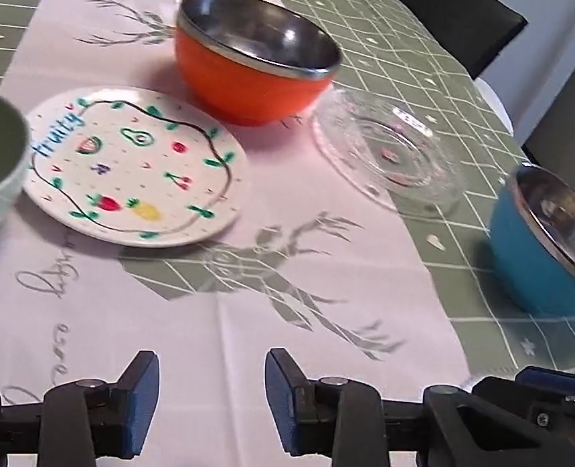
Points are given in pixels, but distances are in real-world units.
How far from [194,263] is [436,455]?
19.7 cm

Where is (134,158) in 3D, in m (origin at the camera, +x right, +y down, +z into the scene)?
(-0.094, -0.047, 0.297)

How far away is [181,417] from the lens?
20.3 centimetres

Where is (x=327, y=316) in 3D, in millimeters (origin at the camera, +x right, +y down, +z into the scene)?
(23, 46, 275)

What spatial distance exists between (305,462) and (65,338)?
123 millimetres

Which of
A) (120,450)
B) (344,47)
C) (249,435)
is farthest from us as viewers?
(344,47)

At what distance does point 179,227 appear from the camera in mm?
270

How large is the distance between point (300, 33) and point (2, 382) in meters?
0.341

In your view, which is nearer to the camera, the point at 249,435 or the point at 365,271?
the point at 249,435

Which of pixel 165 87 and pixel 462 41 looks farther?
pixel 462 41

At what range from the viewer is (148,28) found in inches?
17.35

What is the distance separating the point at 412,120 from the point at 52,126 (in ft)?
1.175

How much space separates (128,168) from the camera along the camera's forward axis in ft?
0.947

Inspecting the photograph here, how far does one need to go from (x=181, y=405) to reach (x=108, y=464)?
1.69 inches

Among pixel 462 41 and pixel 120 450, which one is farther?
pixel 462 41

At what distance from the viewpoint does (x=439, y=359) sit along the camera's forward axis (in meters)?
0.287

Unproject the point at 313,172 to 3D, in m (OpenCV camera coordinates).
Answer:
(0.020, -0.045, 0.368)

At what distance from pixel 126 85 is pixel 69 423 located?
1.078 feet

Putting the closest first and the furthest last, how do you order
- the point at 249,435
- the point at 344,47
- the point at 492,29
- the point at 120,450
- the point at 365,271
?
the point at 120,450, the point at 249,435, the point at 365,271, the point at 344,47, the point at 492,29

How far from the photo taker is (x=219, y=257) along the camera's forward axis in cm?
27.3

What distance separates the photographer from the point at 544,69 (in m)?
1.450

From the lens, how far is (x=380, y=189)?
387 millimetres

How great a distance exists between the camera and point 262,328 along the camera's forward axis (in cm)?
25.2
